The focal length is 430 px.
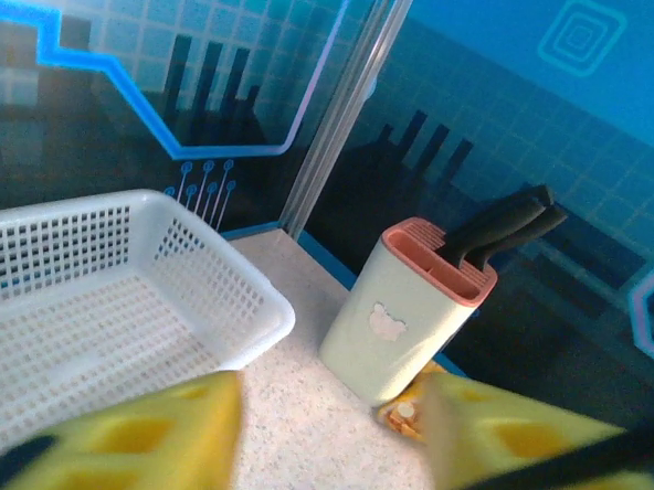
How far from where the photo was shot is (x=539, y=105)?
1.832 feet

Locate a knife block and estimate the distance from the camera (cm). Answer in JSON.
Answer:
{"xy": [413, 317], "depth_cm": 47.8}

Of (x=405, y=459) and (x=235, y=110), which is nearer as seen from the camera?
(x=405, y=459)

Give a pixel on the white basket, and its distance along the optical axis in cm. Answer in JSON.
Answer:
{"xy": [105, 294], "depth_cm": 50.8}

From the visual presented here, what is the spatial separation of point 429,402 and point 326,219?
2.394 ft

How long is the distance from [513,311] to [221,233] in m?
0.479

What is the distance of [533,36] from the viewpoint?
54.5cm

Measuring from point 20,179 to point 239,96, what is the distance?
0.272 m

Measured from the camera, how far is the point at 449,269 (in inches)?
19.29

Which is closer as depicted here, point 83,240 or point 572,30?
point 83,240

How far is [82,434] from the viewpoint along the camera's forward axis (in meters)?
0.065

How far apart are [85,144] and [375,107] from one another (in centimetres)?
43.4

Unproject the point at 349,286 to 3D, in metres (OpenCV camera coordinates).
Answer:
(0.040, 0.072, 0.759)

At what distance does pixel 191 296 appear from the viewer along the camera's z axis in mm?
522

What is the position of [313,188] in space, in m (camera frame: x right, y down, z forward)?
(-0.025, -0.105, 0.791)

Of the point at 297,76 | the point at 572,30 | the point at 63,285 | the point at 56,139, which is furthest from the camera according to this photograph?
the point at 297,76

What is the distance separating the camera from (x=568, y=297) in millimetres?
584

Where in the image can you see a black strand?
[568,464]

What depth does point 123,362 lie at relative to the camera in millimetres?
448

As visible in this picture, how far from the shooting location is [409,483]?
48.6 centimetres
